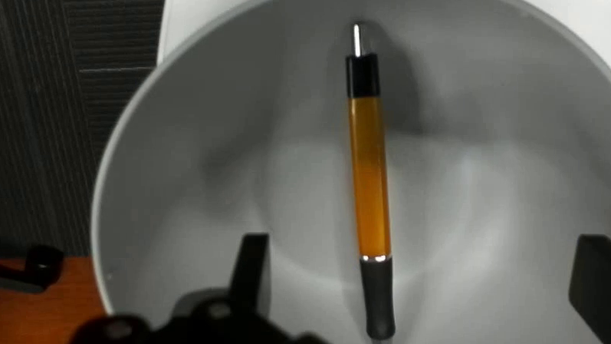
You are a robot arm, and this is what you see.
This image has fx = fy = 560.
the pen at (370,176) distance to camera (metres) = 0.200
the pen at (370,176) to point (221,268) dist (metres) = 0.068
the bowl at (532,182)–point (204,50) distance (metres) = 0.132
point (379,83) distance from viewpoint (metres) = 0.210
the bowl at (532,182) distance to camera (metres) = 0.211
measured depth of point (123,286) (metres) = 0.179
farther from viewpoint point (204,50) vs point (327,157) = point (327,157)
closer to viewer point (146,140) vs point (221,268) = point (146,140)
